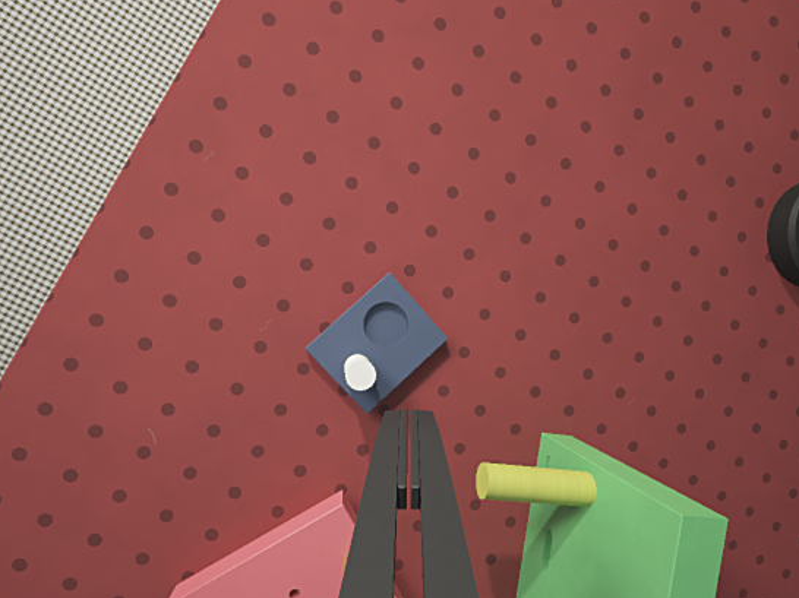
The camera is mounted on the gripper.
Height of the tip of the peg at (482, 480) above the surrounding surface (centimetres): 6.8 cm
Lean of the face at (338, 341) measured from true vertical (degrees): 90 degrees
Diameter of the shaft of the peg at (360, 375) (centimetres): 1.8 cm
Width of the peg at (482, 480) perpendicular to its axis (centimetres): 2.1 cm
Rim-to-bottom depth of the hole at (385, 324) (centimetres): 0.4 cm
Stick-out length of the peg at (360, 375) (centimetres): 3.6 cm
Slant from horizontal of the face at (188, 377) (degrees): 0 degrees
